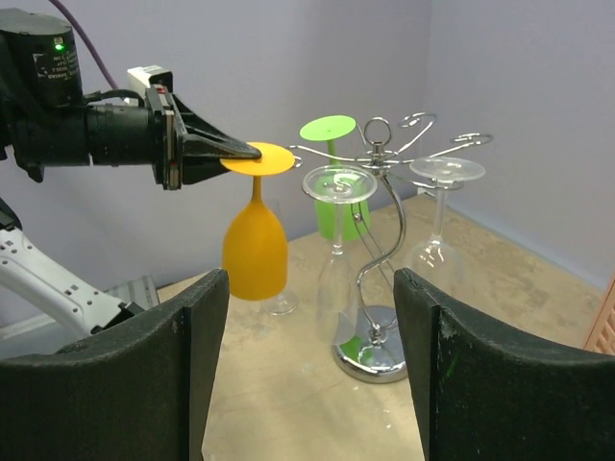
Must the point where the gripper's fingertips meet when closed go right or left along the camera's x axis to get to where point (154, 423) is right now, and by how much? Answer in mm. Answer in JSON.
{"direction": "left", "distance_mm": 33}

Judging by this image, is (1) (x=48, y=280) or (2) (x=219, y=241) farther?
(2) (x=219, y=241)

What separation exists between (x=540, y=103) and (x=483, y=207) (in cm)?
27.1

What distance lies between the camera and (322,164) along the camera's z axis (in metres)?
0.888

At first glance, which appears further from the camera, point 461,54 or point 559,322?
point 461,54

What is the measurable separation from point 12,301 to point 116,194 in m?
0.285

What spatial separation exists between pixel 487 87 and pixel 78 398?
0.893 meters

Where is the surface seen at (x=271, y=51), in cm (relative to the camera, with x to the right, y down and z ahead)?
(-8.2, -35.8, 72.8)

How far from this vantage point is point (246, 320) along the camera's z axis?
0.690 meters

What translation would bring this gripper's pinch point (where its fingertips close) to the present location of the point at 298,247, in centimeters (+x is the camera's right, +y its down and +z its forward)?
(-3.4, 1.1, 71.8)

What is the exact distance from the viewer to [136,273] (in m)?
0.807

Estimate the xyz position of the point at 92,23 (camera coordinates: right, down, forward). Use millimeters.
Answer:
(-351, -337, 591)

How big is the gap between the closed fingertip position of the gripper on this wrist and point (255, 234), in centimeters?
26.7

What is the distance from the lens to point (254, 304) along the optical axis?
0.723 m

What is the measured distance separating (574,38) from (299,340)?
67.4cm

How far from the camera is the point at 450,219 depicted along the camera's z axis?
35.92 inches

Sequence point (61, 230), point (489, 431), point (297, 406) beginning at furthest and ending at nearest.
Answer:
point (61, 230), point (297, 406), point (489, 431)

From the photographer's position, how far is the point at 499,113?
30.62 inches

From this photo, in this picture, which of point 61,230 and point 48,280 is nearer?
point 48,280

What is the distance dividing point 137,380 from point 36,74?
0.321 metres

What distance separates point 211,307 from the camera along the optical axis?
0.124 m

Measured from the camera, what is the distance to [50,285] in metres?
0.475

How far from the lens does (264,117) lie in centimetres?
78.0

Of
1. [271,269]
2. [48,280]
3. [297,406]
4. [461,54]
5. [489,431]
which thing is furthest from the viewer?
[461,54]

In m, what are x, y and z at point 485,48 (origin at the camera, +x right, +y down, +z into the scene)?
(0.348, -0.379, 0.756)

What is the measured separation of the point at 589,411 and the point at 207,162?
0.357m

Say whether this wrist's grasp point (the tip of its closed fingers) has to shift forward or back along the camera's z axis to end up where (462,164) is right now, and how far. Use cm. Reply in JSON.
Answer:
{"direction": "forward", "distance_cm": 21.0}
